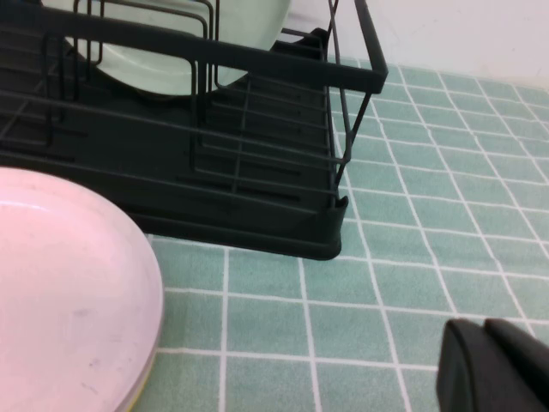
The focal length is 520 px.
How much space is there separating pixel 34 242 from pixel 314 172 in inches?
8.62

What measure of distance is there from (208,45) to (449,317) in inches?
9.43

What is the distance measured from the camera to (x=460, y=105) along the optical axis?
0.59 m

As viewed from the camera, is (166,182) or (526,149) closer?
(166,182)

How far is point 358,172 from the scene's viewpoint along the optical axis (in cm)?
45.7

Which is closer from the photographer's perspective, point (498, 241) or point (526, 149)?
point (498, 241)

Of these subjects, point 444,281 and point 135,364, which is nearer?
point 135,364

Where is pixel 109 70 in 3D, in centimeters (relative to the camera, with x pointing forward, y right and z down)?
(43.7, -13.2, -11.8)

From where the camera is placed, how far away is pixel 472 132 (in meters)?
0.55

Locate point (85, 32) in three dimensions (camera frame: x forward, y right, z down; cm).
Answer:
(26.1, -9.1, -9.0)

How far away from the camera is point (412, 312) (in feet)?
1.16

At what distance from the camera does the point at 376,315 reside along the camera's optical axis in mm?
345

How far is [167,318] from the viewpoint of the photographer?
1.014 ft

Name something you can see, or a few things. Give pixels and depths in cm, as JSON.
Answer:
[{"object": "tiled table", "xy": [385, 291], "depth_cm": 36.3}, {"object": "rack", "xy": [256, 197], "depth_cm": 39.1}]

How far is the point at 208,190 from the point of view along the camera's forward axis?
36.4cm

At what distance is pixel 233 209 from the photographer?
370 mm

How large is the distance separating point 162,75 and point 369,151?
19.8cm

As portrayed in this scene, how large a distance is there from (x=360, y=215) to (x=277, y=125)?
4.60 inches
